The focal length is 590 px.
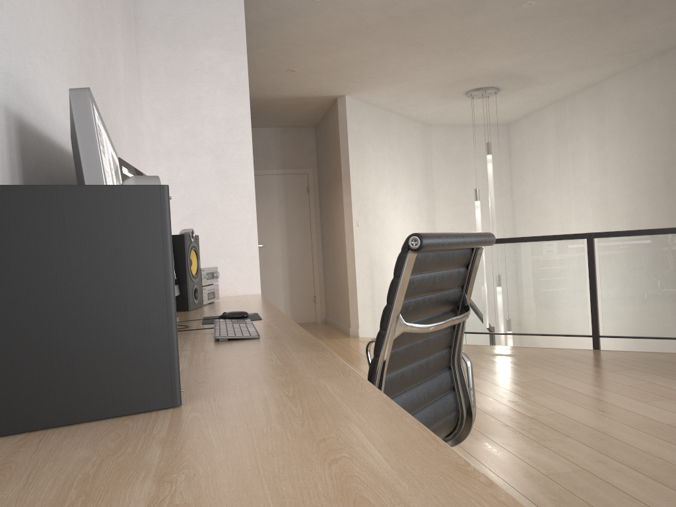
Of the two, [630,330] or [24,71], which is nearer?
[24,71]

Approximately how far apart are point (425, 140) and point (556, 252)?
353cm

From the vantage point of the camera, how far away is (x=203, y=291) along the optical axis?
8.88 feet

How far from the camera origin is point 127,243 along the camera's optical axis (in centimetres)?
83

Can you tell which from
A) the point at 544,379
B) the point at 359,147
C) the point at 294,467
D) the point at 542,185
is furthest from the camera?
the point at 542,185

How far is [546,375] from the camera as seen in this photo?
417 centimetres

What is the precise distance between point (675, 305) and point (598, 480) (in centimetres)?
294

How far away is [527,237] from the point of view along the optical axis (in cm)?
529

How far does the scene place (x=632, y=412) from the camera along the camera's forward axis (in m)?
3.18

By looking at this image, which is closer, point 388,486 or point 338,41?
point 388,486

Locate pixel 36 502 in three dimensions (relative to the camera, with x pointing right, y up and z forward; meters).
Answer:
(-0.28, -0.23, 0.54)

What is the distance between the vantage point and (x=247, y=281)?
333 cm

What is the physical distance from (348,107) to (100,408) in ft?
19.9

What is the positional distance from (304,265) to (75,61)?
21.0 feet

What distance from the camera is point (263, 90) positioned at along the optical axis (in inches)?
241

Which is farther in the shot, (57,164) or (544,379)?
(544,379)

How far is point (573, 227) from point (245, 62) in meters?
5.25

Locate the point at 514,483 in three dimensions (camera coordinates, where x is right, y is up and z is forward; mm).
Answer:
(704, -917, 2334)

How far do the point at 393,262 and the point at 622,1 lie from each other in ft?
12.5

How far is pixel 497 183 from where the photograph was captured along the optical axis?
28.3ft

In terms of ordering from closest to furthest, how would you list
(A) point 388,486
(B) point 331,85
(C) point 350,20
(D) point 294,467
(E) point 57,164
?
(A) point 388,486 → (D) point 294,467 → (E) point 57,164 → (C) point 350,20 → (B) point 331,85

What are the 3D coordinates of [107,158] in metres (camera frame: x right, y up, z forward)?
(-0.48, 0.20, 1.21)

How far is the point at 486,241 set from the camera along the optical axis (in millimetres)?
1487
